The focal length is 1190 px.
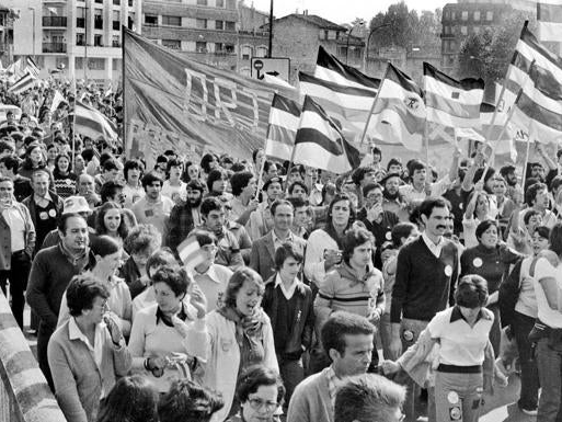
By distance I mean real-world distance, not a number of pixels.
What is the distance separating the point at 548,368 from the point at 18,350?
3.51 m

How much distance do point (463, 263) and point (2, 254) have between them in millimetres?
3847

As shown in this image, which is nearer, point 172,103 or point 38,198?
point 38,198

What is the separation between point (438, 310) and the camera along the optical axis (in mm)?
7934

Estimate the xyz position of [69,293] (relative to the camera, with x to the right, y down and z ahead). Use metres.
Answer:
(-1.02, 0.39, 5.73)

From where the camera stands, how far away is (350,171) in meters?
12.0

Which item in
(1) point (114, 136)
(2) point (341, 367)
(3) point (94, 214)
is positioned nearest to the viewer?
(2) point (341, 367)

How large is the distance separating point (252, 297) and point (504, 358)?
11.2 ft

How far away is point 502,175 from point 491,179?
148cm

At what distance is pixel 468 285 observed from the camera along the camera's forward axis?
689cm

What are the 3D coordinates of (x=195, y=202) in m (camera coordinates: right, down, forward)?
(-0.70, -0.07, 9.80)

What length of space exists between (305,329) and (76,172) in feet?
26.5

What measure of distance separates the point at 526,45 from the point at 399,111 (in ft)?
8.79

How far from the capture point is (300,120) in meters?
11.4

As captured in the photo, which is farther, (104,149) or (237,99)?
(104,149)

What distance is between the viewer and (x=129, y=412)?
4.11 meters

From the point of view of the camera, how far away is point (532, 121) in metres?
10.7

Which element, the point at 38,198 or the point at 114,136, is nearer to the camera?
the point at 38,198

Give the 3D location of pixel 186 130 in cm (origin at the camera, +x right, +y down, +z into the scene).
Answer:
(-111, -94, 1401)

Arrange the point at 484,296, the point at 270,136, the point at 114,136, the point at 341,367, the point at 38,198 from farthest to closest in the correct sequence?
1. the point at 114,136
2. the point at 270,136
3. the point at 38,198
4. the point at 484,296
5. the point at 341,367

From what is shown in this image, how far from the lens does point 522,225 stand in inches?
409

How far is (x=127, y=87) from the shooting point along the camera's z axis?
1406cm

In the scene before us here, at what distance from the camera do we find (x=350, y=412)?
3.95 meters
